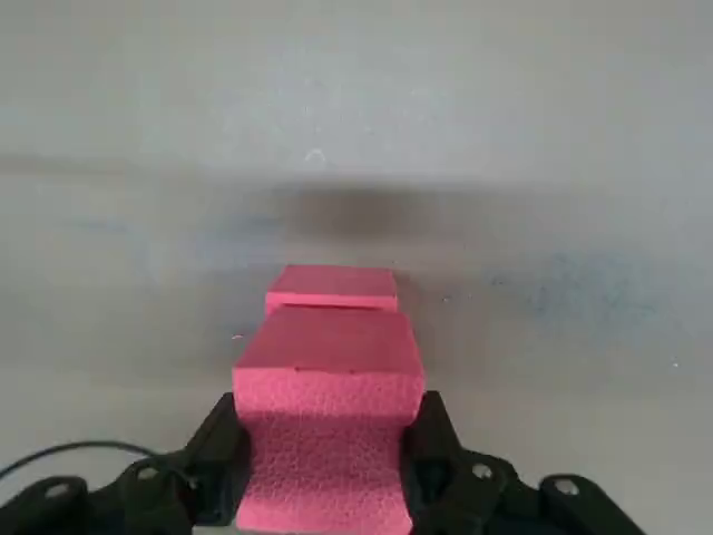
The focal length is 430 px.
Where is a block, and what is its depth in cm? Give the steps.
Pixel: (303, 284)
Opposite edges: (270, 290), (396, 286)
Apparent size = √((396 − 270)² + (290 − 286)²) = 126 px
Physical size ≈ 6.3 cm
Depth = focal length × physical size / apparent size = 430 × 6.3 / 126 = 21.5 cm
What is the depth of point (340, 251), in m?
0.25
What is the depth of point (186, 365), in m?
0.27
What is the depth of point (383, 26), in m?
0.22
